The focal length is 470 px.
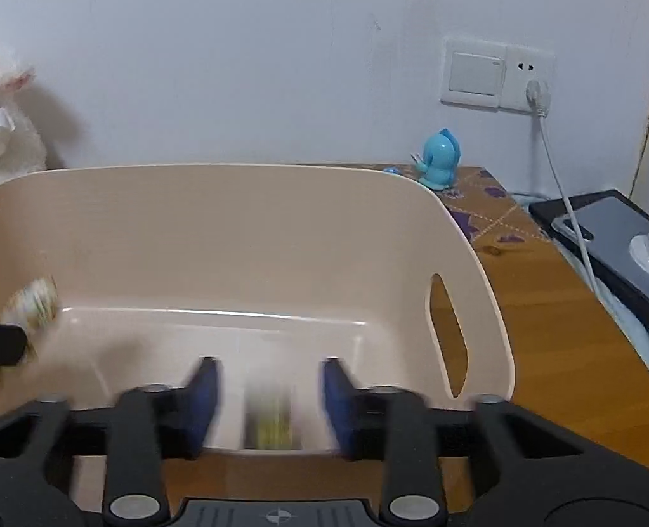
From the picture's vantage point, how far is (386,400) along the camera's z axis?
9.8cm

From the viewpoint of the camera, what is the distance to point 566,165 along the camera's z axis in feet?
2.201

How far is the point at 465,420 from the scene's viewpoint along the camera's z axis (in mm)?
90

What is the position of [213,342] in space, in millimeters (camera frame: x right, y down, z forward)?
(-78, 56, 327)

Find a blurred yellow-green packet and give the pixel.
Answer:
[271,415]

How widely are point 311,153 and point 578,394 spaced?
1.453ft

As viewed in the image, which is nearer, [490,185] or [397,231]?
[397,231]

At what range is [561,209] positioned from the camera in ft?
2.050

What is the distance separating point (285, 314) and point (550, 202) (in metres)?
0.486

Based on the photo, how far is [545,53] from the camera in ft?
1.846

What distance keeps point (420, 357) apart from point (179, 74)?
447 millimetres

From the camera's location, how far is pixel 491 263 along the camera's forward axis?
44.0 cm

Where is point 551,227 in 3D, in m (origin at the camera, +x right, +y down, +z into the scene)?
(0.308, -0.048, 0.587)

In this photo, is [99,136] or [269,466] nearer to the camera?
[269,466]

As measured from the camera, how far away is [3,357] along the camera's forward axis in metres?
0.154

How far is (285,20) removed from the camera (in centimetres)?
50.9

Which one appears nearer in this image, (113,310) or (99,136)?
(113,310)

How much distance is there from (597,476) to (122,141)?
0.621m

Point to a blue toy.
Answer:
[439, 161]
